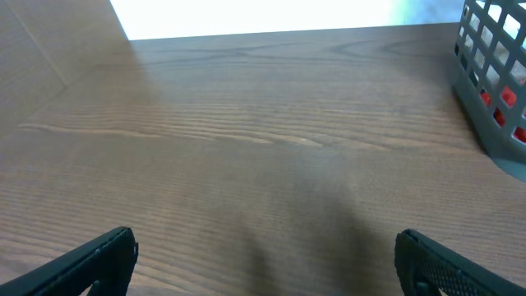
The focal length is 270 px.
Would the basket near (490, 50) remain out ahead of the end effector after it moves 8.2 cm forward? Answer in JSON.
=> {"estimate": true}
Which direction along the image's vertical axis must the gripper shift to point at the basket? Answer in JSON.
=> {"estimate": "up"}
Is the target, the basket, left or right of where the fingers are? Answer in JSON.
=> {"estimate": "right"}
